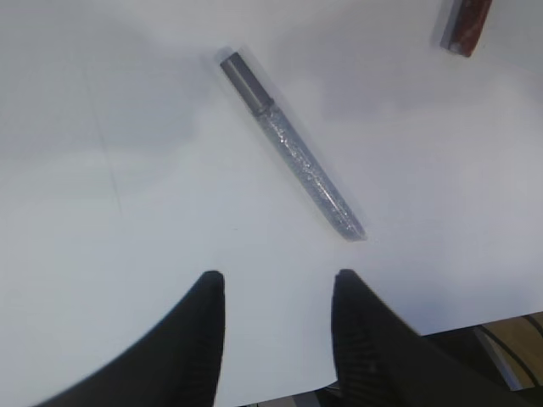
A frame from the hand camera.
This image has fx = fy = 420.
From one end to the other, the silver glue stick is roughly 12.9 centimeters.
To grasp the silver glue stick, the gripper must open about 1.4 centimeters.
